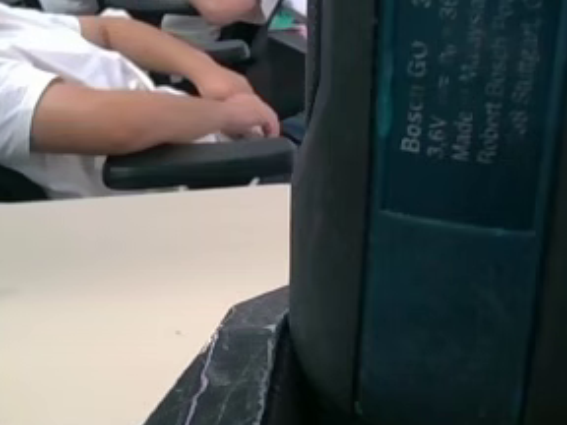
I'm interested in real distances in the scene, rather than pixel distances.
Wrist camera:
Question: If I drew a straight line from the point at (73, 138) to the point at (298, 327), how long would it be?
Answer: 0.988 meters

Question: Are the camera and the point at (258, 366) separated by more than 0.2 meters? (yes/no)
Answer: no

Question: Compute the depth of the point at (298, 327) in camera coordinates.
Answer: 0.073 meters

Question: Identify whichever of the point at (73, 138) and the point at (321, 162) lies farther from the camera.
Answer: the point at (73, 138)

